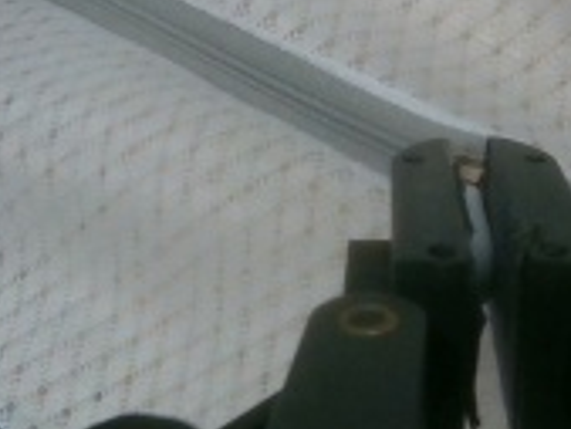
<question>If you stretched a string from point x=190, y=109 straight to point x=231, y=295, how long would it be?</question>
<answer>4.6 centimetres</answer>
<question>what depth is point x=190, y=109 at</question>
<answer>16.9 centimetres</answer>
<question>Depth of point x=241, y=238 from the viewer?</question>
<answer>15.0 centimetres</answer>
